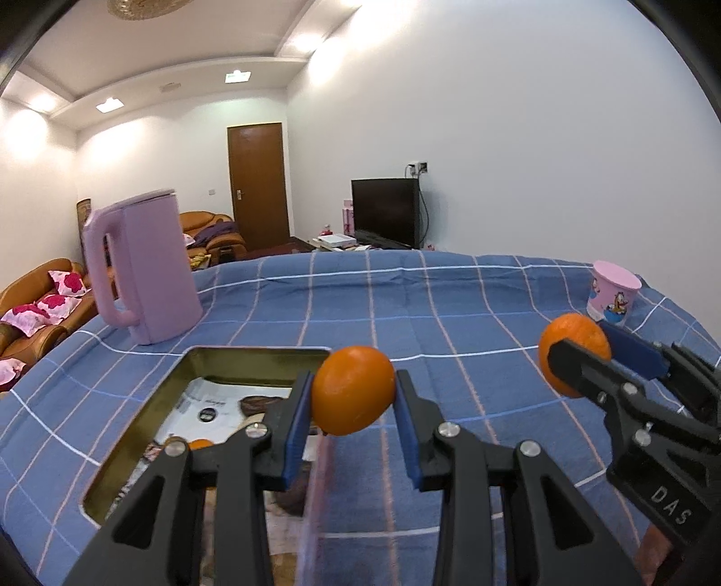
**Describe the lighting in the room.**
Bright, from ceiling lights

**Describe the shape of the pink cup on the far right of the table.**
It is round and tapered, with one end wider than the other.

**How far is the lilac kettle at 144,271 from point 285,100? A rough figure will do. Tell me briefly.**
Around 4.62 meters.

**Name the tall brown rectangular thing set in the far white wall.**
A closed wooden door

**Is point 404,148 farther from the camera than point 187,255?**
Yes.

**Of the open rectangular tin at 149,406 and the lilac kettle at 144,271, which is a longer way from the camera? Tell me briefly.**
The lilac kettle, it's more distant.

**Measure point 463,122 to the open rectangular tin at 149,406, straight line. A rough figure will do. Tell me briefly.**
1.66 meters or so.

